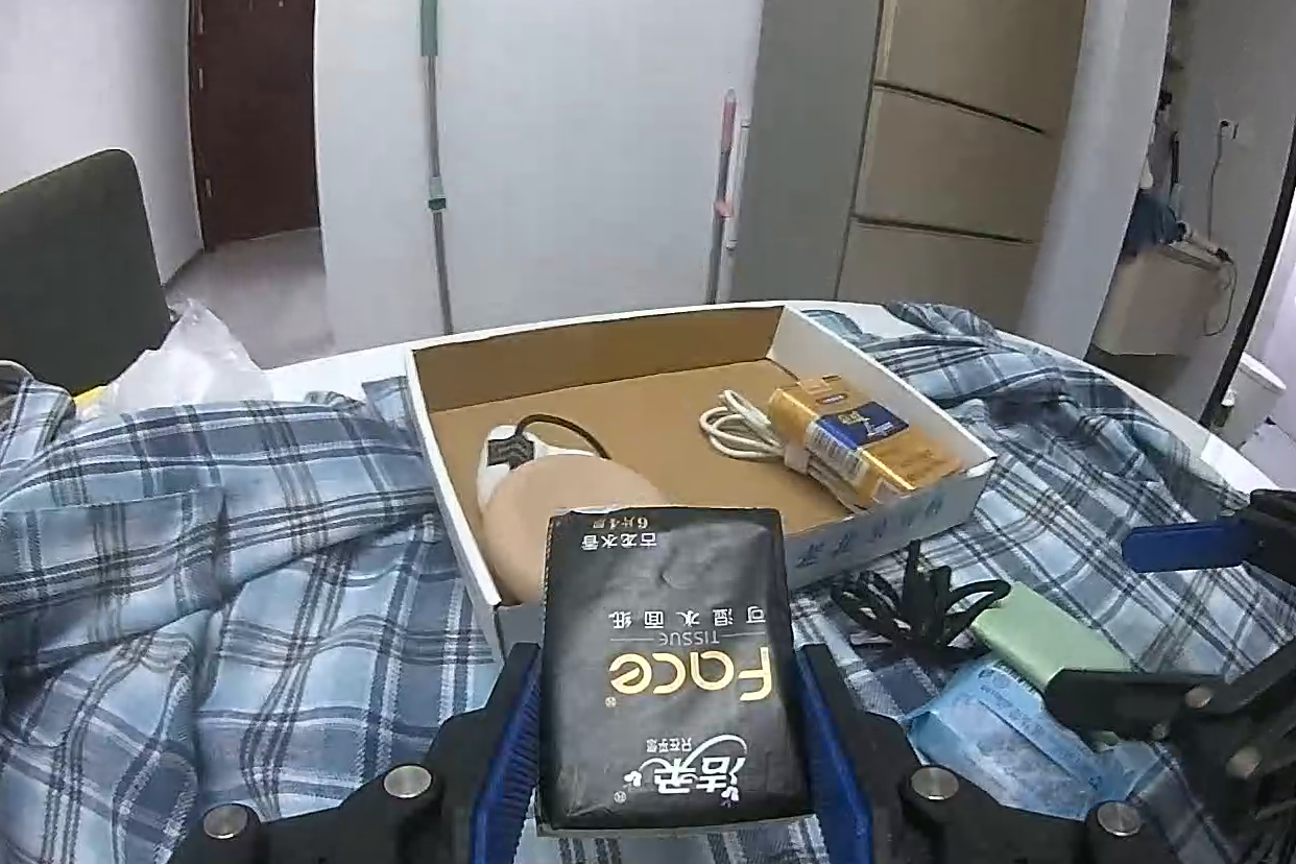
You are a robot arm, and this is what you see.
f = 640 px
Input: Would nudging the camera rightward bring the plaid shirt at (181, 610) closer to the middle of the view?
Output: no
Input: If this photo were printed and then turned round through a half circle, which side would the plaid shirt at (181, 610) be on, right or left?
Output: right
